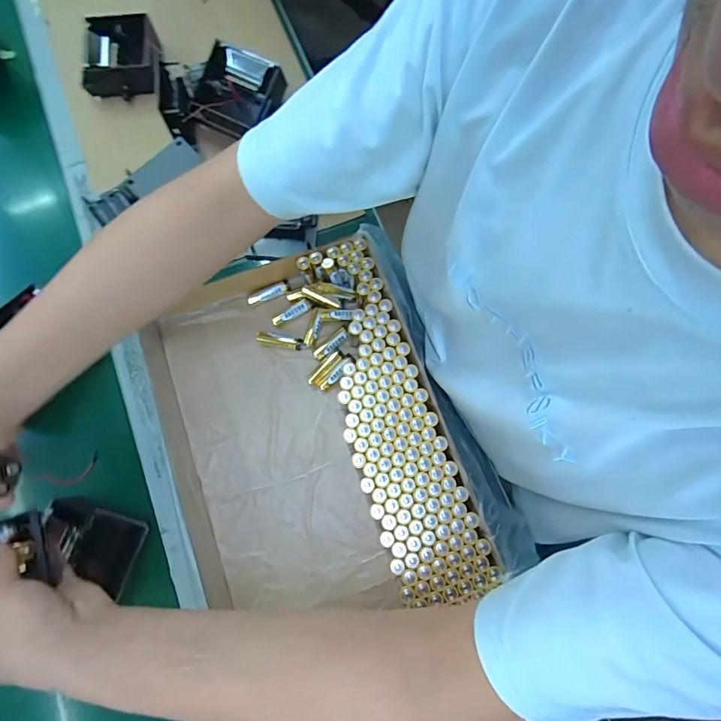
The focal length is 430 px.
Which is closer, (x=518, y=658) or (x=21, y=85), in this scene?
(x=518, y=658)

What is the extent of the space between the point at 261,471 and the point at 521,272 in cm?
32.1

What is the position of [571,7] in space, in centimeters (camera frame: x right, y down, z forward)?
(9.5, -15.9, 19.3)

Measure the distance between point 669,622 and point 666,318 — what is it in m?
0.14

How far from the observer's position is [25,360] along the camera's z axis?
12.27 inches

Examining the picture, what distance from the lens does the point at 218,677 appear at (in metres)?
0.28

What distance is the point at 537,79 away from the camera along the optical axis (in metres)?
0.21

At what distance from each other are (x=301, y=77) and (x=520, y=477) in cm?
59.6

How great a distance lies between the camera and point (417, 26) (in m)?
0.23

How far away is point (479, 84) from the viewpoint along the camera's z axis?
23.0cm

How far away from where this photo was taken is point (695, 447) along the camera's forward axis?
0.19 meters

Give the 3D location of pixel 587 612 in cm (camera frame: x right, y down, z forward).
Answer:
(11.5, 12.8, 21.8)

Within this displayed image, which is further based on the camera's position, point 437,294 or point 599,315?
point 437,294

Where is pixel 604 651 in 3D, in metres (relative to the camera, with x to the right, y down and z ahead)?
(0.120, 0.142, 0.210)

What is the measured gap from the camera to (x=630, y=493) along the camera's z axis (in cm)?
22.3

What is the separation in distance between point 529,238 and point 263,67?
44.1cm

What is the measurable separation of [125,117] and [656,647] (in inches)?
28.68

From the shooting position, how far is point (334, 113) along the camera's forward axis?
10.85 inches

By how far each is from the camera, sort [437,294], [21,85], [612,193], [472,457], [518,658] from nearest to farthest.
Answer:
1. [612,193]
2. [518,658]
3. [437,294]
4. [472,457]
5. [21,85]

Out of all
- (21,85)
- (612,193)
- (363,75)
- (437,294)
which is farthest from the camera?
(21,85)

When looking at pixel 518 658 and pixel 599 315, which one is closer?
pixel 599 315

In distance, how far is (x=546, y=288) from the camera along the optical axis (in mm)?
231

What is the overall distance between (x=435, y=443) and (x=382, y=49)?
0.31 metres
